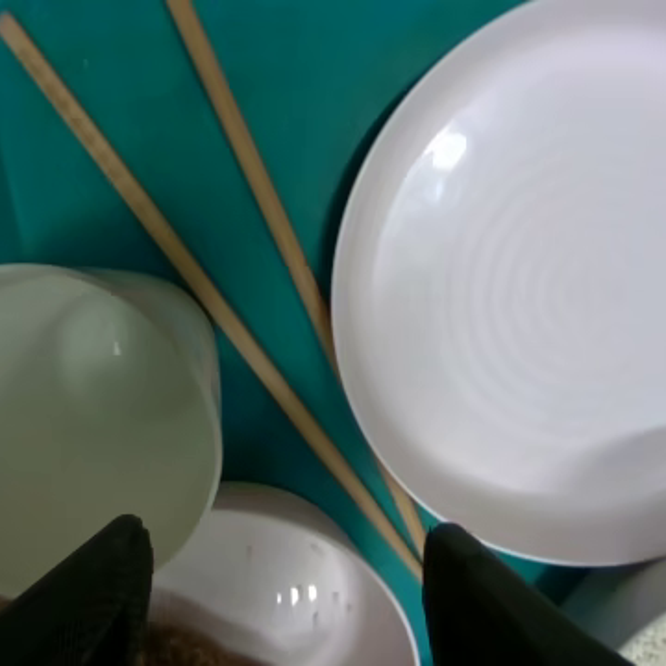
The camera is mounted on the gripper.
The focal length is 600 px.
In order to be centred horizontally, the white plate at (607, 274) would have to be shifted to the left.
Left/right direction to push the white plate at (607, 274) to the teal tray at (322, 58): left.
Along the image's vertical axis, the teal tray at (322, 58) is displaced from the white plate at (607, 274) in this direction: up.
